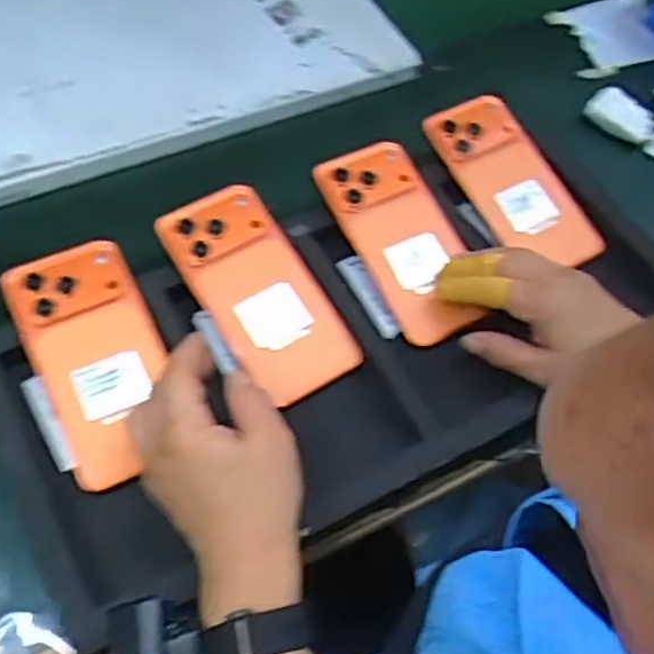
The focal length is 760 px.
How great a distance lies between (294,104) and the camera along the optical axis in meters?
0.680

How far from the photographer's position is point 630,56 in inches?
30.04

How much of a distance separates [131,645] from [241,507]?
0.086 metres

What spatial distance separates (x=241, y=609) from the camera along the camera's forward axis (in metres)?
0.387

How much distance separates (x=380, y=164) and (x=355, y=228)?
5.8 cm

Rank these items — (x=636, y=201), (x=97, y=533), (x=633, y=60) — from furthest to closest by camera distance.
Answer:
1. (x=633, y=60)
2. (x=636, y=201)
3. (x=97, y=533)

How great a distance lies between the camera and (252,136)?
66.9cm

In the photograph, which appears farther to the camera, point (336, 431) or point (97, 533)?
point (336, 431)

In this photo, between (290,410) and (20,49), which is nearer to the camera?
(290,410)

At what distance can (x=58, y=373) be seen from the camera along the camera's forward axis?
0.500 meters

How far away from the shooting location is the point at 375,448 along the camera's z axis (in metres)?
0.494

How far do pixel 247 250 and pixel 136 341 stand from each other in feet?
0.342

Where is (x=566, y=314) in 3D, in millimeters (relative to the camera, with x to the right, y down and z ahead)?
(153, -8, 487)

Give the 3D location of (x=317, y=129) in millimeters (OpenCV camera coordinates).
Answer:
(-8, -175, 678)

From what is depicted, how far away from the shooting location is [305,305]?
0.549 m

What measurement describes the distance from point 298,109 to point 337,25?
10.0 cm

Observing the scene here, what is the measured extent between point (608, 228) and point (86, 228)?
42.0cm

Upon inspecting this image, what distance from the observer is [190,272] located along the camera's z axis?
1.776 feet

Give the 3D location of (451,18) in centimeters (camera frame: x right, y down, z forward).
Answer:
(25.4, -62.6, 154.7)

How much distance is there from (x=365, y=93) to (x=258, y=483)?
0.426 metres

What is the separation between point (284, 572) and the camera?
401 millimetres

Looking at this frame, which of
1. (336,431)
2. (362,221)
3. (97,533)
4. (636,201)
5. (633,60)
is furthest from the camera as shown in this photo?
(633,60)

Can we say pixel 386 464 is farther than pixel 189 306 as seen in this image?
No
